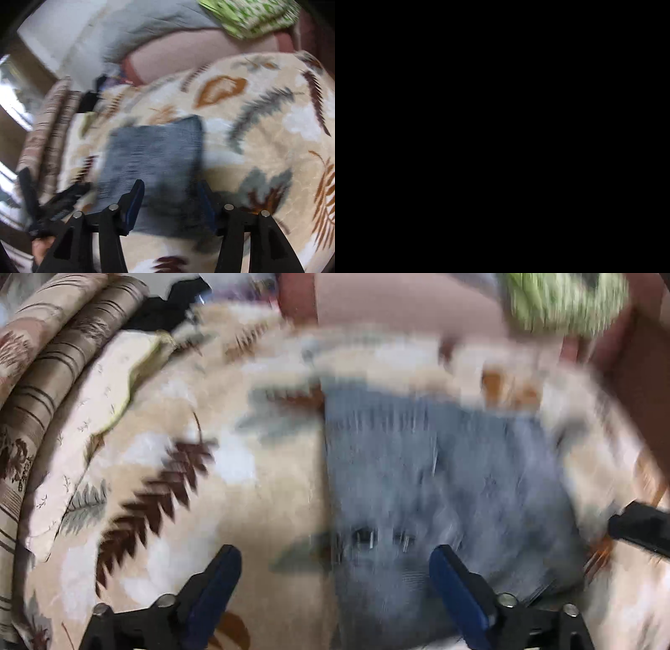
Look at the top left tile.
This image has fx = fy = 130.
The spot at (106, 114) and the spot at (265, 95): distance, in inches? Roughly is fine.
22 inches
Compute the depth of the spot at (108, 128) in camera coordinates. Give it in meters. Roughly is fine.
0.45 meters
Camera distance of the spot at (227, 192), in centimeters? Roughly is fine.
16 centimeters
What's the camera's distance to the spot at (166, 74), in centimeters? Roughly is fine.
48 centimeters
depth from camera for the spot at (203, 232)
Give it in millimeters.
139 millimeters
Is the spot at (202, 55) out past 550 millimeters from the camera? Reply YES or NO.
NO
